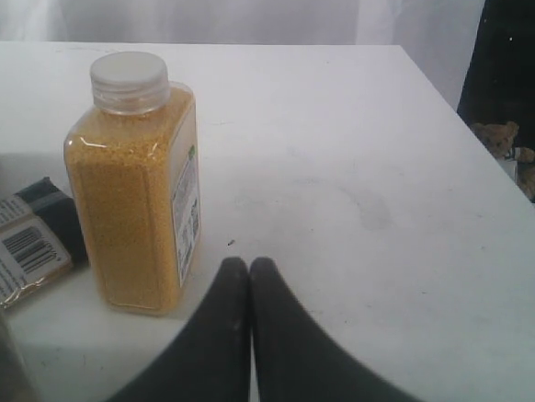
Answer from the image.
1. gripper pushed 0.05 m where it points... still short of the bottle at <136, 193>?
Yes
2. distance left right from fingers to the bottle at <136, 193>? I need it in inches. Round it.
It's 2 in left.
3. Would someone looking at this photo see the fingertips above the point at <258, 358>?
Yes.
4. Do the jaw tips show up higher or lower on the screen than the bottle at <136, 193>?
In the 2D image, the jaw tips appear lower than the bottle at <136, 193>.
